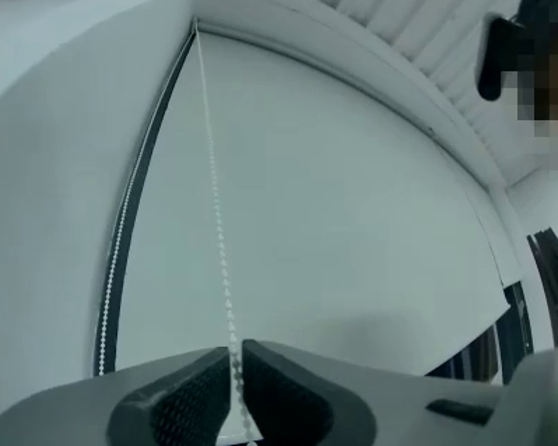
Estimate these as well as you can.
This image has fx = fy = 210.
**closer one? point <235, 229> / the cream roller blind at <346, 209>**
point <235, 229>

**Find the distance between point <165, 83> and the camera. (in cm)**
42.9 centimetres

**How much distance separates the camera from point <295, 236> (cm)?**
34.3 centimetres

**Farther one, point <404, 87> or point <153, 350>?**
point <404, 87>

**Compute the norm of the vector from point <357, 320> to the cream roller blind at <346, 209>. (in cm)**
22.4 centimetres

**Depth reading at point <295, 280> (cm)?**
30.2 centimetres

